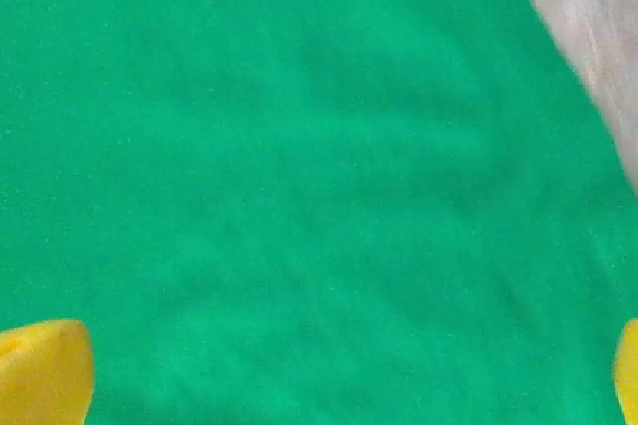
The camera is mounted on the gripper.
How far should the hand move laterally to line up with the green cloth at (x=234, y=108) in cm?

4.5 cm to the left.

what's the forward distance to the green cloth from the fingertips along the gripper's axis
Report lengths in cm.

12.4 cm.

